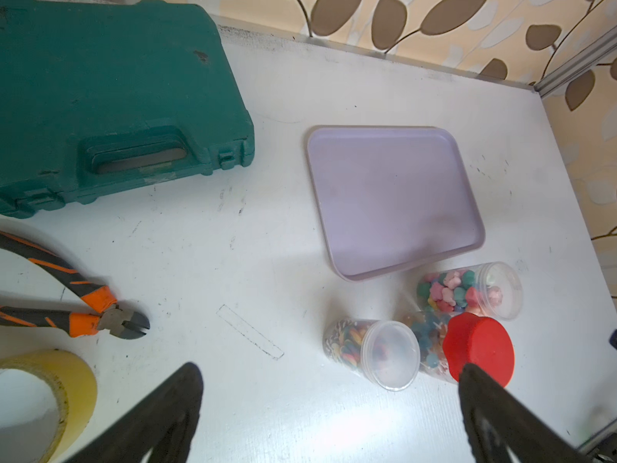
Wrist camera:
To push the red lid away from the gripper, which side of it should your hand go on, left or right, as seen from the camera? Answer: Left
The red lid gets reached by a sideways scan starting at the image centre if the scan goes which way, right or left? Answer: Right
